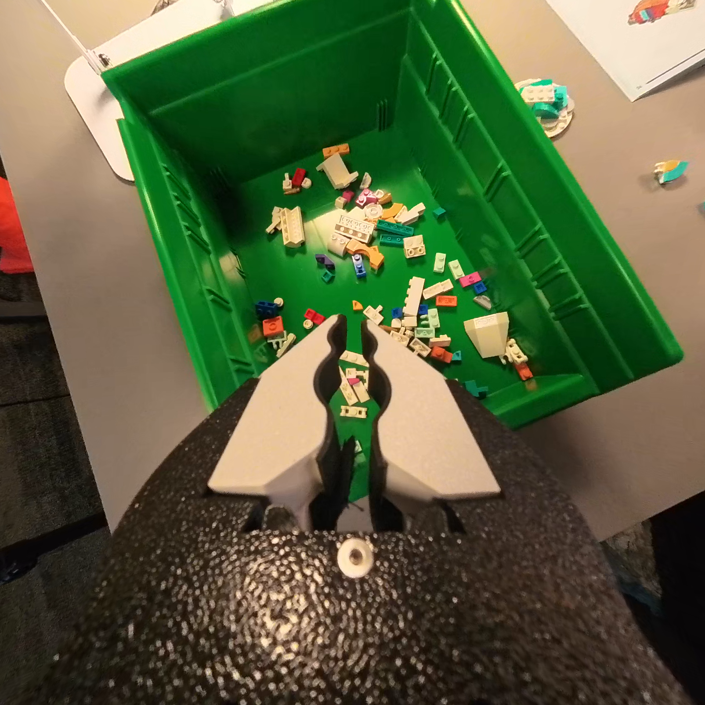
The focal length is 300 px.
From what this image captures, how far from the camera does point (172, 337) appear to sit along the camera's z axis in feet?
0.83

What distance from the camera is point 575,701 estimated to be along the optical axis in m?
0.04

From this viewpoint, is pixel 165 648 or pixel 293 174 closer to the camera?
pixel 165 648

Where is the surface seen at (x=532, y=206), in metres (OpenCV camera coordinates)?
(0.107, -0.086, 0.175)

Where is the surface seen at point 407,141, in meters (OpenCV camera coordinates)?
(0.050, -0.192, 0.270)

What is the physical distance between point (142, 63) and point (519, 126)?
0.736 ft

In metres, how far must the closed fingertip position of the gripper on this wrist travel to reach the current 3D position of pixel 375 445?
0.09

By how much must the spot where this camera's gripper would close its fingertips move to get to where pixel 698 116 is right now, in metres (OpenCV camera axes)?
(0.309, -0.196, 0.112)

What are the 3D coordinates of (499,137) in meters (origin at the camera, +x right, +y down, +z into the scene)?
(0.089, -0.130, 0.179)

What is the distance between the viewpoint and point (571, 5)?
0.29 metres

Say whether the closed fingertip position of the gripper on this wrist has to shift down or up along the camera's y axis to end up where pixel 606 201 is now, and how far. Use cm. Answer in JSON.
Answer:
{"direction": "up", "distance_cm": 11.6}

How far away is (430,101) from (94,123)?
0.32 meters

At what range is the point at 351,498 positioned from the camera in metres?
0.19

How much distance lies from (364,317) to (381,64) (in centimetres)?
19.4

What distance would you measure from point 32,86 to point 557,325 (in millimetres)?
541

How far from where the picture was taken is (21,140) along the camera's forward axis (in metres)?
0.29

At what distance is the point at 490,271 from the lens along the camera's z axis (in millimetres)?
230

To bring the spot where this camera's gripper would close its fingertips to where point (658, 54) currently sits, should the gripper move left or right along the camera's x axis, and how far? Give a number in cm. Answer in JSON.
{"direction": "right", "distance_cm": 27.8}

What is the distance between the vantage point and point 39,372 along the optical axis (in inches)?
41.43

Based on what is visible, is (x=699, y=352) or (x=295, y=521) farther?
(x=699, y=352)

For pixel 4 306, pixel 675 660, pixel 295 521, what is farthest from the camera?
pixel 4 306

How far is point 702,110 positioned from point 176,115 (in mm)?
443

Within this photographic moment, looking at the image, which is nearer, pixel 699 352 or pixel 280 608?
pixel 280 608

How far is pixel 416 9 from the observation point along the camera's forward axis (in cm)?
19.9

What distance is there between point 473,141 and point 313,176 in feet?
0.46

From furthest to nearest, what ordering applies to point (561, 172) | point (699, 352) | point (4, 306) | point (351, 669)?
point (4, 306) → point (699, 352) → point (561, 172) → point (351, 669)

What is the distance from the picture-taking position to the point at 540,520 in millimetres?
59
